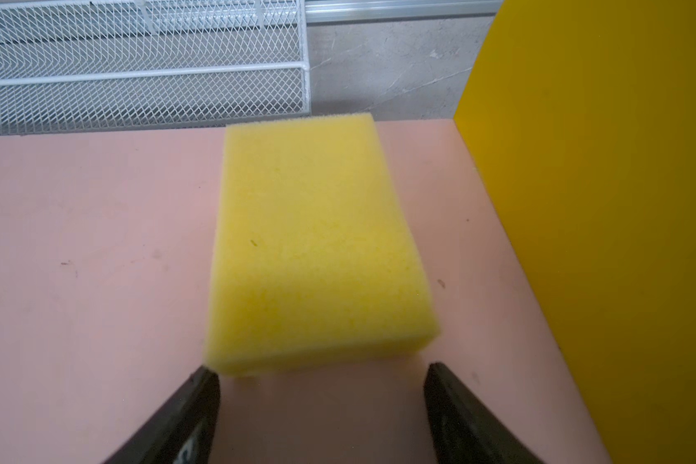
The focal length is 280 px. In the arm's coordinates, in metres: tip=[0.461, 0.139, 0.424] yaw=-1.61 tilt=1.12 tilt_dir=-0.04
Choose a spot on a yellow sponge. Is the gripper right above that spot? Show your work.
Yellow sponge: pixel (321, 294)
Going straight down, the gripper lands at: (319, 374)
Offset right in the picture ≈ 0.001 m
Offset up in the picture ≈ 0.017 m
Picture right, in the arm's axes = (cos(yaw), sin(yaw)) = (cos(-1.61), sin(-1.61)) = (-0.039, -0.999)
Picture up, in the arm's axes = (-sin(yaw), cos(yaw)) = (0.999, -0.039)
Move = offset right × picture right + offset up × picture up = 0.001 × (-0.039, -0.999) + 0.017 × (0.999, -0.039) = (0.017, -0.002) m
New position = tip + move = (0.461, 0.139) + (0.017, -0.002) = (0.478, 0.137) m
Distance to move = √(0.017² + (-0.002)²) = 0.017 m
Lined up (within 0.02 m)? 0.017 < 0.02, so yes
